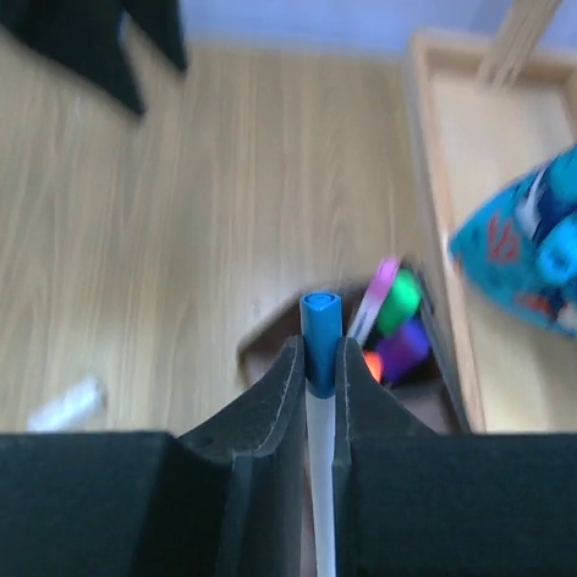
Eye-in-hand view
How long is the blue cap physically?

Around 3.1 centimeters long.

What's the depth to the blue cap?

Maybe 13.5 centimeters.

